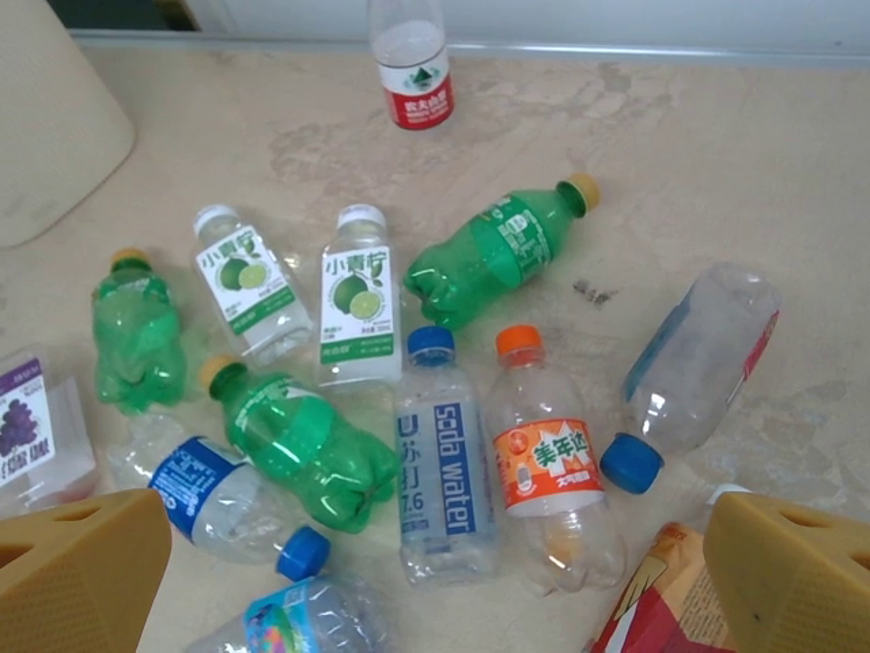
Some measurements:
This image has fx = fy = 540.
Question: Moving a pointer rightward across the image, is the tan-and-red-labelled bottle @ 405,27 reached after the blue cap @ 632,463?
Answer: no

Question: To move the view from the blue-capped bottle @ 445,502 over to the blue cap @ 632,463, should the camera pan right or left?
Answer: right

